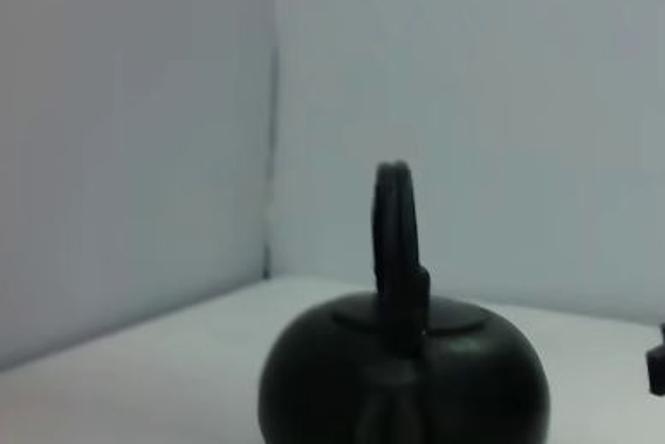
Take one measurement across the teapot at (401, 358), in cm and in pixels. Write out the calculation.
Actual size ≈ 11.8 cm
Edges: (314, 307), (543, 442)
Size in pixels = √((543 − 314)² + (442 − 307)²) = 266 px
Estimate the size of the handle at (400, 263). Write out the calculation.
Actual size ≈ 8.2 cm
Edges: (391, 164), (409, 357)
Size in pixels = √((409 − 391)² + (357 − 164)²) = 194 px
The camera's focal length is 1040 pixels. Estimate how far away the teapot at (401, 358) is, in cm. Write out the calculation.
Distance = focal length × actual size ÷ size in pixels = 1040 × 11.8 ÷ 266 = 46.1 cm
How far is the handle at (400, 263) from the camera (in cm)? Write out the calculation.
Distance = focal length × actual size ÷ size in pixels = 1040 × 8.2 ÷ 194 = 44.0 cm
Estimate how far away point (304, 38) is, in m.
0.918
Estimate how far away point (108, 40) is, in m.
0.707
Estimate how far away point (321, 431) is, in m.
0.439
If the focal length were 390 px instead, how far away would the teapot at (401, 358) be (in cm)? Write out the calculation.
Distance = focal length × actual size ÷ size in pixels = 390 × 11.8 ÷ 266 = 17.3 cm
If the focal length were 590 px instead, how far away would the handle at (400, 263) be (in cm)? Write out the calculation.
Distance = focal length × actual size ÷ size in pixels = 590 × 8.2 ÷ 194 = 24.9 cm
